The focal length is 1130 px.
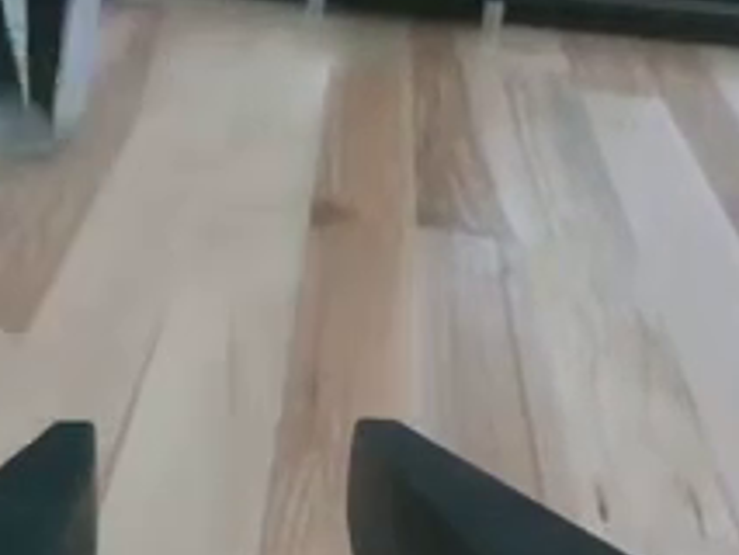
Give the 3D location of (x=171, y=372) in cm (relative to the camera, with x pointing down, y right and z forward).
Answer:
(3.0, -6.3, 35.3)

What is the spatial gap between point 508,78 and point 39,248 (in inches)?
12.21

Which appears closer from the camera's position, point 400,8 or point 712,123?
point 712,123

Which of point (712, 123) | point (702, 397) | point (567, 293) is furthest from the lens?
point (712, 123)

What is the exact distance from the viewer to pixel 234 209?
1.497ft

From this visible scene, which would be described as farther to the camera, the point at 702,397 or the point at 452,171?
the point at 452,171

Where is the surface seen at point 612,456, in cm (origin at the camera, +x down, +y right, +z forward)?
(5.3, 6.9, 35.5)

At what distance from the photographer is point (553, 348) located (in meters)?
0.402

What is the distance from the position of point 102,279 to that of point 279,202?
98 mm

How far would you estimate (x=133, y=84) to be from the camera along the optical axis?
0.557 metres

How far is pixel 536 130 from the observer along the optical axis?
1.878ft

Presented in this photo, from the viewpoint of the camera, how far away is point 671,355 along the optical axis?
41.2cm

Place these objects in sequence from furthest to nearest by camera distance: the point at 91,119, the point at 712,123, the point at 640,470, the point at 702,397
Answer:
the point at 712,123
the point at 91,119
the point at 702,397
the point at 640,470

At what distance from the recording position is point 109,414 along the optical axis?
0.330 meters

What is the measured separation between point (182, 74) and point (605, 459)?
1.051ft

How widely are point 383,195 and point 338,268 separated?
0.071m

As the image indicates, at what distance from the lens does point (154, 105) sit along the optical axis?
1.765ft

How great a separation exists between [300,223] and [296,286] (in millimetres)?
50

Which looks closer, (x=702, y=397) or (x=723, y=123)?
(x=702, y=397)

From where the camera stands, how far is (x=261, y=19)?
2.202 ft

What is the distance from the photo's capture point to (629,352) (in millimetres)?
410

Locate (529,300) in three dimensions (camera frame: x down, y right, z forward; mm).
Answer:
(8, 55, 430)

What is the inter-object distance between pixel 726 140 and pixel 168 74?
276mm
